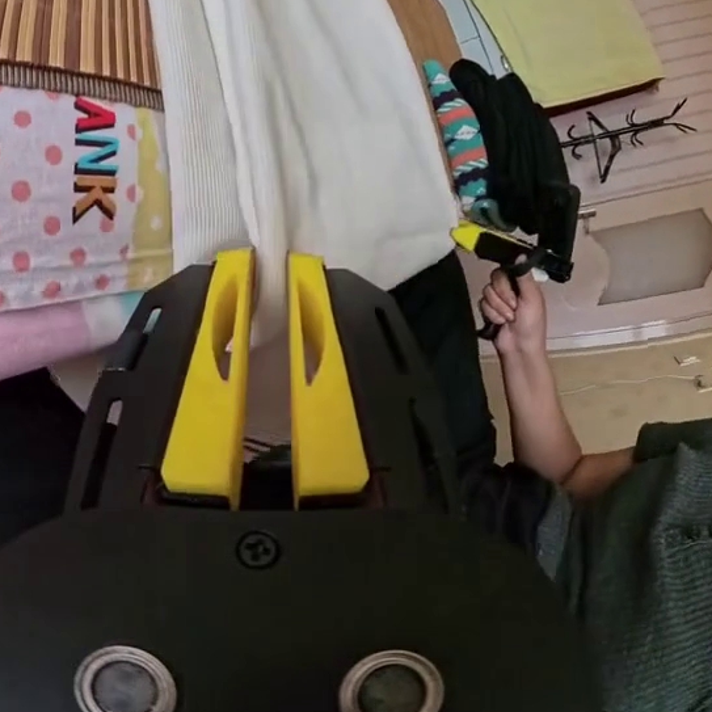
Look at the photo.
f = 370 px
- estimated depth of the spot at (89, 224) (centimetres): 16.3
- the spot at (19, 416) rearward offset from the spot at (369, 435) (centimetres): 7.8
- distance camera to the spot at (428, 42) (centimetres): 74.0
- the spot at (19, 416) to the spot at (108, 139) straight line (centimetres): 17.3
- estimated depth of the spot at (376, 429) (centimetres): 8.0
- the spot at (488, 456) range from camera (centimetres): 56.3
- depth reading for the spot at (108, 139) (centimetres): 15.2
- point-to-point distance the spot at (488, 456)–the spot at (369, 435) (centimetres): 54.4
